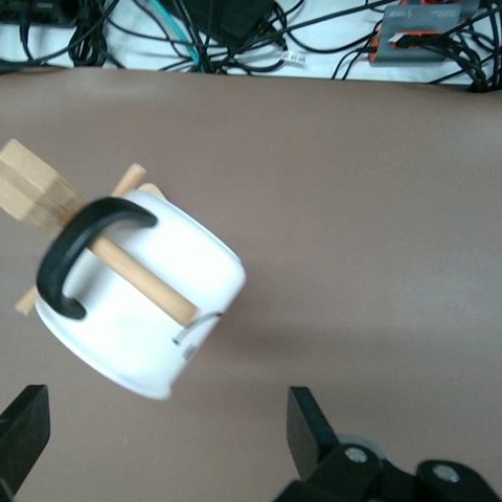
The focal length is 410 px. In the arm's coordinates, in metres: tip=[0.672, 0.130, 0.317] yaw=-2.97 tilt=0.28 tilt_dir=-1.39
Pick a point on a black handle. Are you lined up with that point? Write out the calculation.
Black handle: pixel (105, 211)
Where the gripper would land: (176, 388)
Gap right in the picture ≈ -0.027 m
Gap up in the picture ≈ 0.084 m
Picture right, in the arm's axes = (cos(yaw), sin(yaw)) = (cos(-2.97), sin(-2.97)) = (-0.985, -0.171)
Picture up, in the arm's axes = (-sin(yaw), cos(yaw)) = (0.171, -0.985)
Move = gap right × picture right + gap up × picture up = -0.027 × (-0.985, -0.171) + 0.084 × (0.171, -0.985) = (0.041, -0.078) m
Goal = tip + move = (0.672, 0.130) + (0.041, -0.078) = (0.713, 0.052) m
Distance to move = √(0.041² + (-0.078)²) = 0.088 m
Lined up (within 0.02 m)? 0.088 ≥ 0.02, so no
